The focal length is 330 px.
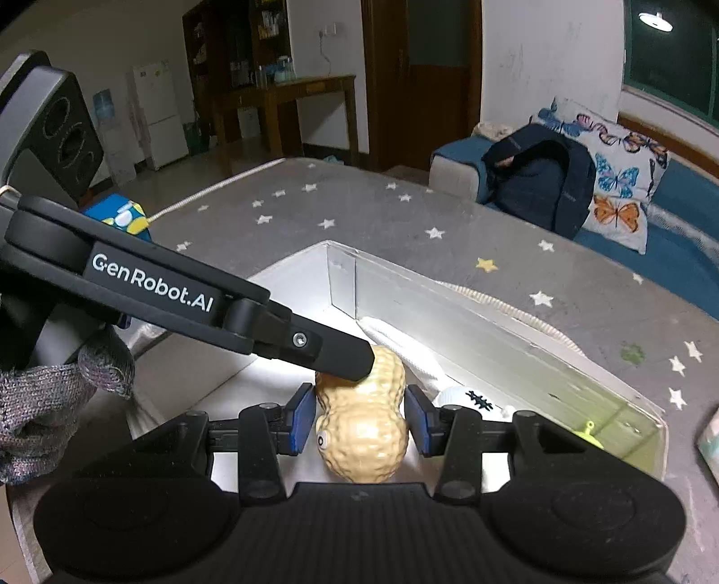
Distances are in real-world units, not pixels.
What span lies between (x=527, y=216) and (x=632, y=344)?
915 mm

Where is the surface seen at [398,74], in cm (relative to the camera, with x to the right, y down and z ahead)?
(28.4, -169.6, 194.9)

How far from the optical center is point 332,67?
2.037 metres

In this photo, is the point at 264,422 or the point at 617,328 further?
the point at 617,328

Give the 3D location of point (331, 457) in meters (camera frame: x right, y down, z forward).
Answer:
(-0.010, 0.053, 0.114)

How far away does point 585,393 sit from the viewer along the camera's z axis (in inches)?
6.32

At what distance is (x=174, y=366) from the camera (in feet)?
0.666

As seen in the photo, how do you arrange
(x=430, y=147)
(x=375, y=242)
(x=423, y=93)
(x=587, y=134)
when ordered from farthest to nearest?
(x=430, y=147), (x=423, y=93), (x=587, y=134), (x=375, y=242)

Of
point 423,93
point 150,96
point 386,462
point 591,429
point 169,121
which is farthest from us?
point 169,121

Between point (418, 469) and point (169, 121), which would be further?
point (169, 121)

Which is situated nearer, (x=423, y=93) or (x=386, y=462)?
(x=386, y=462)

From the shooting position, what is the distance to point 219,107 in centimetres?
200.4

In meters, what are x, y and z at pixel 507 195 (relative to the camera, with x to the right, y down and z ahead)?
(0.523, -0.408, 1.047)

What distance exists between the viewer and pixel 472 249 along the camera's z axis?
0.374 meters

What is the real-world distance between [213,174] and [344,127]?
1.425m

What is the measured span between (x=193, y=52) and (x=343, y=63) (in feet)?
8.959

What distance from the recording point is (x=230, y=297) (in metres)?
0.085

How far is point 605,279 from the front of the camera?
326 millimetres

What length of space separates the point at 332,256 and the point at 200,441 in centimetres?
21.0

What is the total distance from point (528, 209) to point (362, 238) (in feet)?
2.914

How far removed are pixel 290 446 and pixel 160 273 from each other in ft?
0.204

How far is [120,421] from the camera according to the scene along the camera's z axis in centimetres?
22.2

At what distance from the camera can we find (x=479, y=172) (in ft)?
3.371
